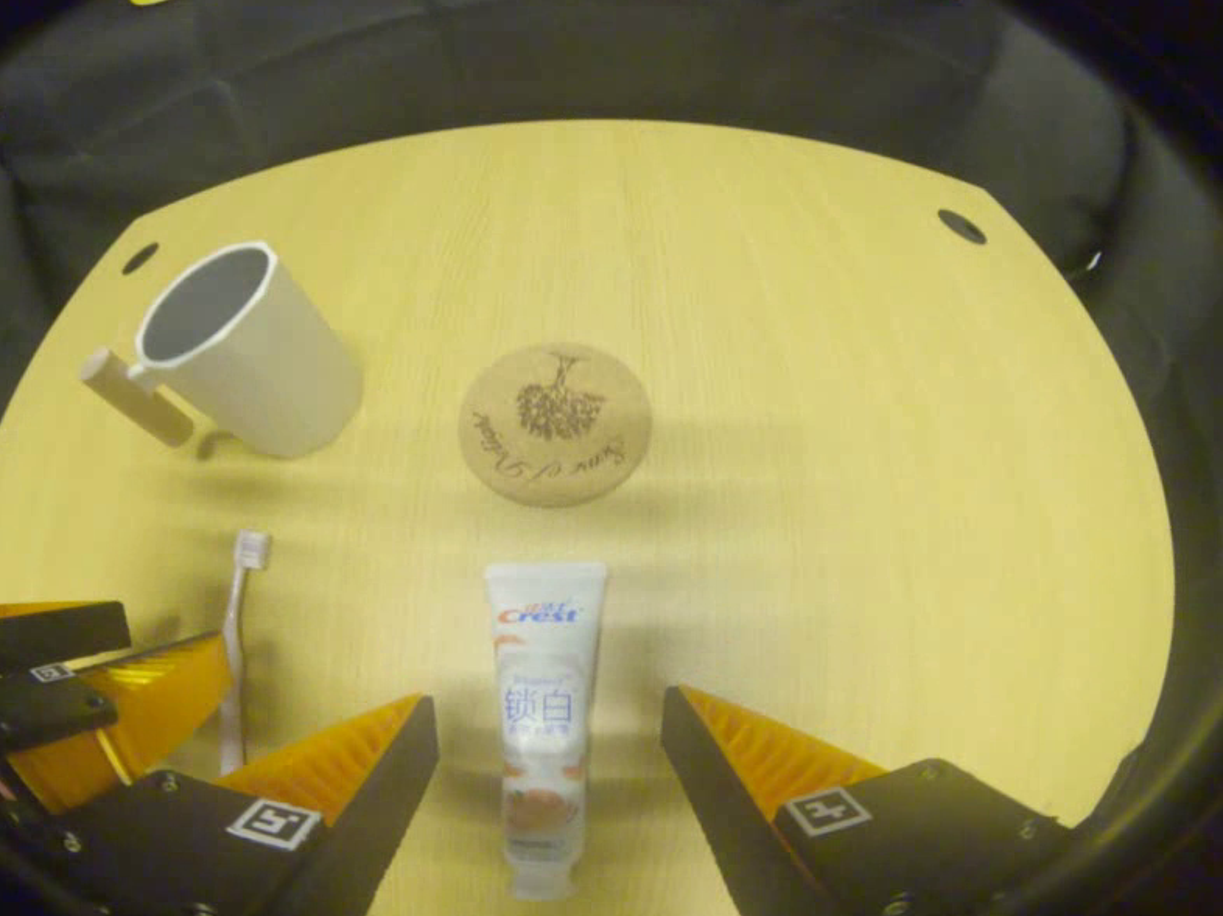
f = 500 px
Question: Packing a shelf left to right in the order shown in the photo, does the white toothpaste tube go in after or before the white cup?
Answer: after

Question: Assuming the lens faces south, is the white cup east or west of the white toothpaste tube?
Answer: east

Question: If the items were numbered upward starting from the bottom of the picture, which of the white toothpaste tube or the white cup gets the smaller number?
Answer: the white toothpaste tube

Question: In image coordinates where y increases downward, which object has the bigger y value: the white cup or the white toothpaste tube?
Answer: the white toothpaste tube

